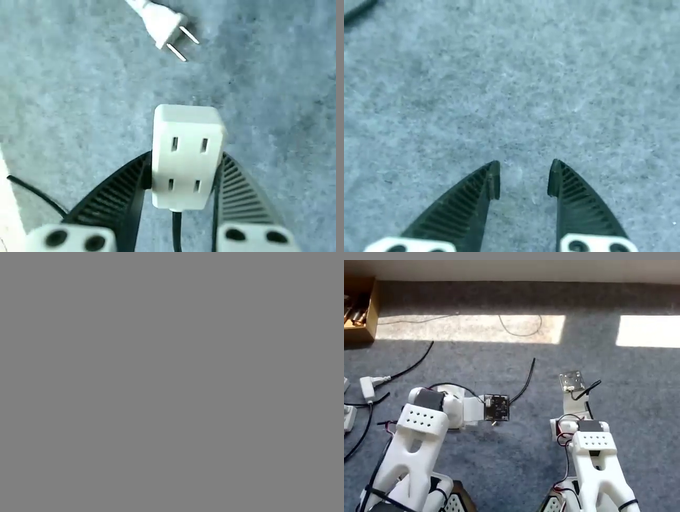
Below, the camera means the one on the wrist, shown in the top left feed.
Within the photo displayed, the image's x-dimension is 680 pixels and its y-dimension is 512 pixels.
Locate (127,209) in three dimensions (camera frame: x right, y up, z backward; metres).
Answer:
(-0.015, -0.031, -0.090)

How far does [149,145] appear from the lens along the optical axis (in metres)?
0.19

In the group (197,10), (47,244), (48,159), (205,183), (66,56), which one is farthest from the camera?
(48,159)

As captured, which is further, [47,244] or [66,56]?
[66,56]

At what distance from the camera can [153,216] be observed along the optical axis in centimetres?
21.9

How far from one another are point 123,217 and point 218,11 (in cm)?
12.6

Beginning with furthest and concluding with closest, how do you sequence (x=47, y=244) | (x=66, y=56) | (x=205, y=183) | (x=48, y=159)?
(x=48, y=159), (x=66, y=56), (x=205, y=183), (x=47, y=244)

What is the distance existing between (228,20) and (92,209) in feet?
0.42

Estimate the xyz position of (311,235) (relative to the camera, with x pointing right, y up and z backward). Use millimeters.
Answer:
(110, -84, -181)

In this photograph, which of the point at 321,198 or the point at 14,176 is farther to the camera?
the point at 14,176

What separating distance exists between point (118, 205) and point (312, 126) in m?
0.13

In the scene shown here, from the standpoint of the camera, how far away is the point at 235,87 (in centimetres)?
15.7

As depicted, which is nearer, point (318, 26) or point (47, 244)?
point (47, 244)

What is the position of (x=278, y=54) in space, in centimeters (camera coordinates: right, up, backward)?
(6.7, 4.3, -14.4)

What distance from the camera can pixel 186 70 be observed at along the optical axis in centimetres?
16.2

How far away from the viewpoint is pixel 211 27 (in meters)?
0.15

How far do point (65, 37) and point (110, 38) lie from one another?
37 mm

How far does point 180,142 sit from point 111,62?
0.10 m

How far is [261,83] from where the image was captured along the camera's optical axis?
0.15 metres

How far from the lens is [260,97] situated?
15.5 centimetres

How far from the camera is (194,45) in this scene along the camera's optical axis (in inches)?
6.07

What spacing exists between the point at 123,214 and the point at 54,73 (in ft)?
0.49

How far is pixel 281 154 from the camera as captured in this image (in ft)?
0.54
